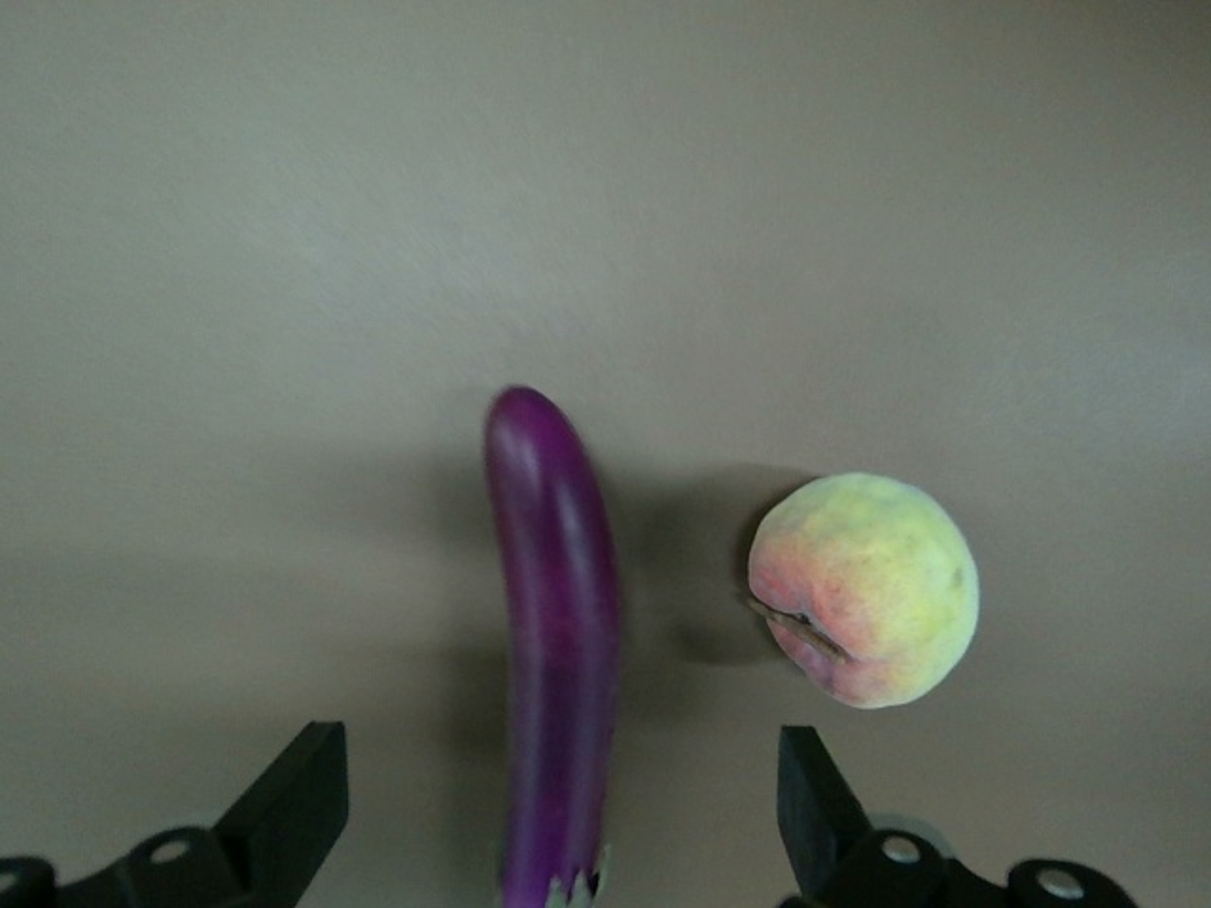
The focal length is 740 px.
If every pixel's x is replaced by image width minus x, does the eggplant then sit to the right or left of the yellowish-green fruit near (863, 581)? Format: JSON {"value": "right"}
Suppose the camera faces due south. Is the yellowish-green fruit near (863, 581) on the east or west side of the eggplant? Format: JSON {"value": "west"}
